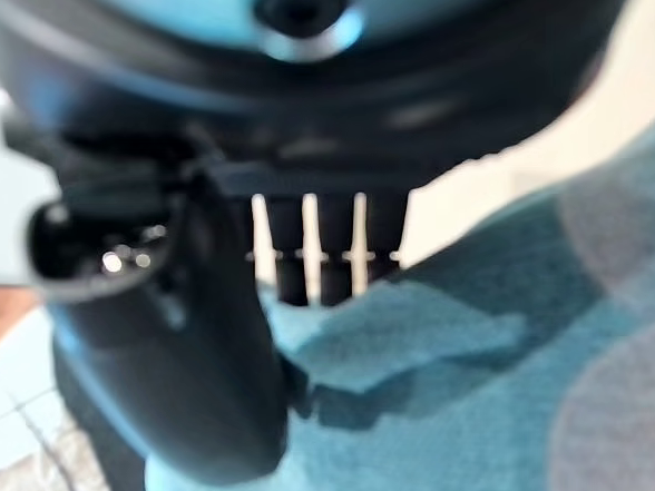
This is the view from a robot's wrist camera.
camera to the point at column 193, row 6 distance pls About 4.0 centimetres from the camera.
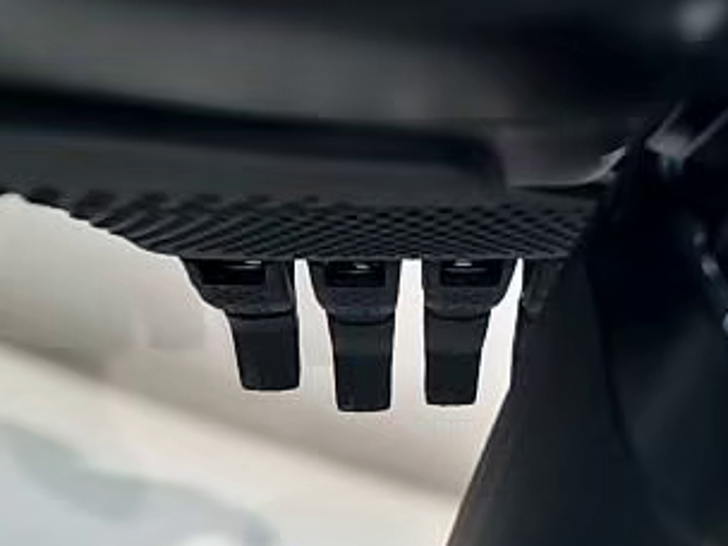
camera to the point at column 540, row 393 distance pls About 7.4 centimetres from the camera.
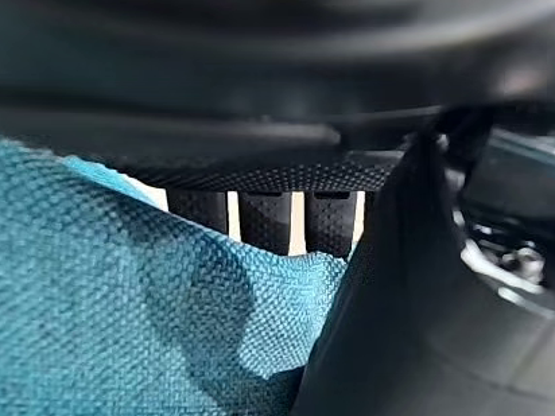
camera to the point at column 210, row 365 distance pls About 8.7 centimetres from the camera.
